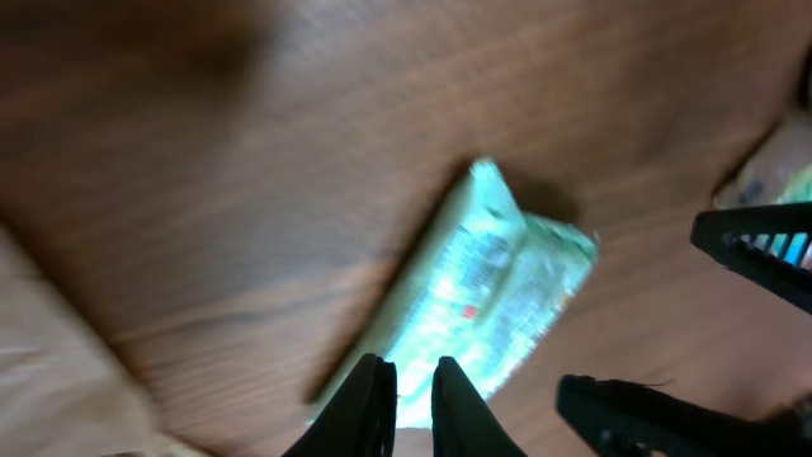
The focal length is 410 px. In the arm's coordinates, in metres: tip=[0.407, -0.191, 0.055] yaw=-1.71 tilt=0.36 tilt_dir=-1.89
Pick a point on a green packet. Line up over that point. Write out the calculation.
Green packet: at (497, 271)
Going straight down, the gripper lands at: (344, 241)
Gap right in the picture: about 0.051 m
Gap up in the picture: about -0.009 m
Picture right, in the arm's axes = (cos(yaw), sin(yaw)) = (cos(-1.71), sin(-1.71)) = (-0.139, -0.990)
Picture up, in the arm's axes = (-sin(yaw), cos(yaw)) = (0.990, -0.139)
Move = gap right * picture right + gap up * picture up = 0.051 * (-0.139, -0.990) + (-0.009) * (0.990, -0.139) = (-0.016, -0.049) m
Target = tip + move = (0.407, -0.191) + (-0.016, -0.049) = (0.391, -0.240) m
Length of the move = sqrt((-0.016)^2 + (-0.049)^2) = 0.052 m
Already lined up (within 0.02 m)? 0.052 >= 0.02, so no
